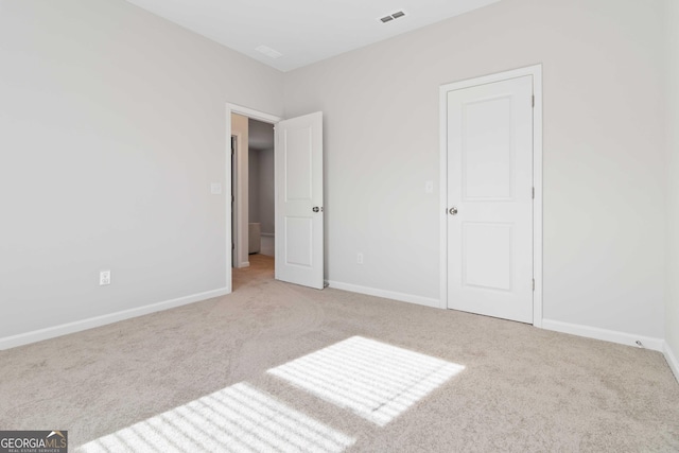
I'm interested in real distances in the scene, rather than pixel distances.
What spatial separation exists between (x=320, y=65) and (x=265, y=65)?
0.72 metres

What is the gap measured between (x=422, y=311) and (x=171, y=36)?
3653 millimetres

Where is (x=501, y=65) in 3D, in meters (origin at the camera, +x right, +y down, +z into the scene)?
(1.42, -1.42, 2.89)

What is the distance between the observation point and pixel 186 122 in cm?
339

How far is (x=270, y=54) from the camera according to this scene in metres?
3.96

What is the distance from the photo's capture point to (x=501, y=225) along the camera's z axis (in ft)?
9.62

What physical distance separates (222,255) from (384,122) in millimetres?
2367

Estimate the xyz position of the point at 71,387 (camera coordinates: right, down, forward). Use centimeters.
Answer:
(-145, 87, 178)

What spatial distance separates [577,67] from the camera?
8.34ft

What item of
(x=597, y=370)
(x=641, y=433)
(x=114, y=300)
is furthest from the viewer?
(x=114, y=300)

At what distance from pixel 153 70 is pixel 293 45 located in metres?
1.50

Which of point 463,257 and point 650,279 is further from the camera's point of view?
point 463,257

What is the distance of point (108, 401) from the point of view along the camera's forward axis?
164 cm

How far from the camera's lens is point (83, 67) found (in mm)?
2656

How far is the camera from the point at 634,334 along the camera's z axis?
7.75 feet

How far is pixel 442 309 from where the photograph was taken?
3.23 meters

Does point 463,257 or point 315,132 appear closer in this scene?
point 463,257

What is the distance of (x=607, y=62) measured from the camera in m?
2.43

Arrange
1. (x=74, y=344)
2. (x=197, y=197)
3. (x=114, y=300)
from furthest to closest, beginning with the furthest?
(x=197, y=197), (x=114, y=300), (x=74, y=344)

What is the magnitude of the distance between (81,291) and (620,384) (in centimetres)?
376

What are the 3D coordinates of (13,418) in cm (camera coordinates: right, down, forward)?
(-148, 87, 150)

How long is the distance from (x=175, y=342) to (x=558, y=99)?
11.5 feet
